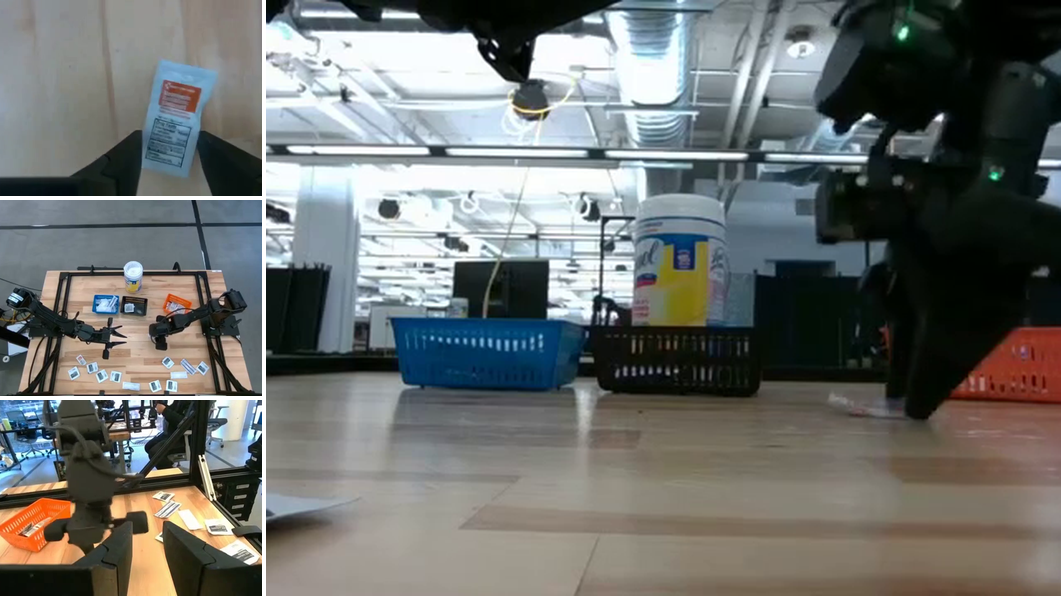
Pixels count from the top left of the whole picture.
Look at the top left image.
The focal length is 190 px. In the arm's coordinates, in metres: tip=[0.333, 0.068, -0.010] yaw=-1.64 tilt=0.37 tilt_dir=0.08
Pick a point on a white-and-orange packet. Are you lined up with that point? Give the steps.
White-and-orange packet: at (174, 116)
Spot straight below the gripper: (171, 137)
Error right in the image ≈ 0.002 m
Error up in the image ≈ 0.012 m
Image right, in the arm's axes = (cos(yaw), sin(yaw)) = (cos(-1.64), sin(-1.64)) = (-0.069, -0.998)
Image up, in the arm's axes = (-sin(yaw), cos(yaw)) = (0.998, -0.069)
Move = error right × image right + error up × image up = 0.002 × (-0.069, -0.998) + 0.012 × (0.998, -0.069) = (0.012, -0.003) m
Goal = tip + move = (0.333, 0.068) + (0.012, -0.003) = (0.345, 0.065) m
Length of the move = √(0.012² + (-0.003)²) = 0.012 m
Lined up (within 0.02 m)? 0.012 < 0.02, so yes
